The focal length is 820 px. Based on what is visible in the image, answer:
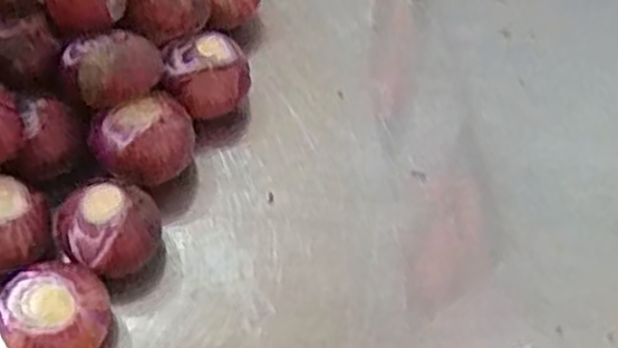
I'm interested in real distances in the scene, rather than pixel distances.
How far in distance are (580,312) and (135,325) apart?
0.738 feet

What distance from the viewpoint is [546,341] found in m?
0.42

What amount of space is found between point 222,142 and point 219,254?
0.08m

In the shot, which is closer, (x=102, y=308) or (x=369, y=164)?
(x=102, y=308)

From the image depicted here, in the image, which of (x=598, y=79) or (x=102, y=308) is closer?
(x=102, y=308)

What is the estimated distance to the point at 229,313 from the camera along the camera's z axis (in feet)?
1.36

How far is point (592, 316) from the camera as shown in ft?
1.41

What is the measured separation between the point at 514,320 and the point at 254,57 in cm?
22.8

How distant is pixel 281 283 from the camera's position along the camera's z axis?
0.43m

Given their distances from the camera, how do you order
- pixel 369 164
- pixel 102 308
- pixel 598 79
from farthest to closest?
pixel 598 79
pixel 369 164
pixel 102 308

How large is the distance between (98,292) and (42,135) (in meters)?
0.10

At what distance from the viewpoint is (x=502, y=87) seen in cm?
51.2

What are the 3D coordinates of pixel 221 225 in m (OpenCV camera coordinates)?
(-0.048, 0.028, 0.445)

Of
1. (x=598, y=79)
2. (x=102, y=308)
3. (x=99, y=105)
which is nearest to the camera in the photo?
(x=102, y=308)

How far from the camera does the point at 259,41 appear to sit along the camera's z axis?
534mm

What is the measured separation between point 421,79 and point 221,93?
4.89 inches

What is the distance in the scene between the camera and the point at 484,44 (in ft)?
1.75

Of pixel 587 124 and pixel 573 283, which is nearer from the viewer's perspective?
pixel 573 283

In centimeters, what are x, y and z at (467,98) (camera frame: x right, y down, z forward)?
(9.3, -4.4, 50.4)

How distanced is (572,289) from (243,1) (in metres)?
0.25

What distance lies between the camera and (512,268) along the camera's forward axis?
17.40 inches

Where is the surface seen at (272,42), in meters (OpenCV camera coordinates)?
(-0.024, -0.085, 0.533)

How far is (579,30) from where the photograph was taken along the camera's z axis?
0.55 metres
